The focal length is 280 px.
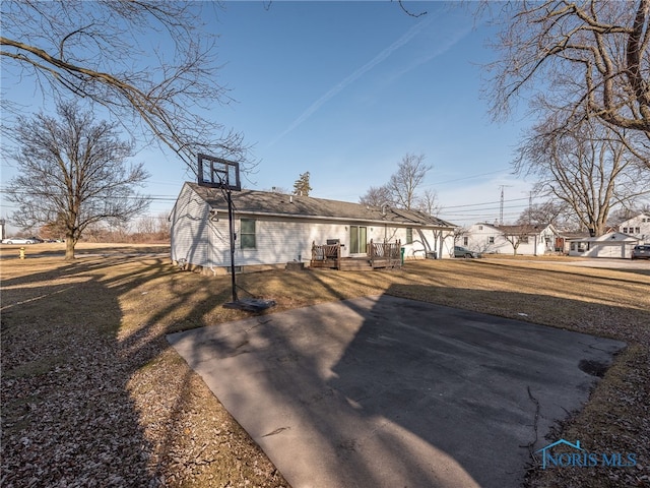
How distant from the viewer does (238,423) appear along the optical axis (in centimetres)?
278

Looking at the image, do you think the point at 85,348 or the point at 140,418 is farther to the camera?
the point at 85,348

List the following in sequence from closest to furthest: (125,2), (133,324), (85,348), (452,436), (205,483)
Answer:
(205,483) → (452,436) → (125,2) → (85,348) → (133,324)

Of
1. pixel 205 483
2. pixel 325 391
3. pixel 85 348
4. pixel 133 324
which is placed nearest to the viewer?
pixel 205 483

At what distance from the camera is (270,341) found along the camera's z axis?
16.5 ft

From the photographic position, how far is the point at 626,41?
507 centimetres

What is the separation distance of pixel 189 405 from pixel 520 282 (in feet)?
42.9

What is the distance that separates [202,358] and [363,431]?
2856 millimetres

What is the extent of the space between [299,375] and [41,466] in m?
2.44

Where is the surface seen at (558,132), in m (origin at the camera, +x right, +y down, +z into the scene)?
(4.92, -2.35, 6.00)

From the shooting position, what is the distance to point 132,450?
2.45 m

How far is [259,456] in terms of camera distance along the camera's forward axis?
233cm

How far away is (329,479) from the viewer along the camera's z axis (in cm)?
208

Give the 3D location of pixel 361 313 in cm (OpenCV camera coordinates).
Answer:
(85, 165, 672)

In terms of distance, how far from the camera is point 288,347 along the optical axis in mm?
4746

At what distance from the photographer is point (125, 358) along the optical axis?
4445 mm

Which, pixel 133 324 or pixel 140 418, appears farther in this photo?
pixel 133 324

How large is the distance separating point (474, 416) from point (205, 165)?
5646mm

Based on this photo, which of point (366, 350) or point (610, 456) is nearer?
point (610, 456)

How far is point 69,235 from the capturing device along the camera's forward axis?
20734mm

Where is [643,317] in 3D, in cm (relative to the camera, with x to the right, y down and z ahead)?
(717, 166, 640)

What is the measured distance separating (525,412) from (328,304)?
16.7 feet

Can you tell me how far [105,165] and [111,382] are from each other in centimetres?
2344
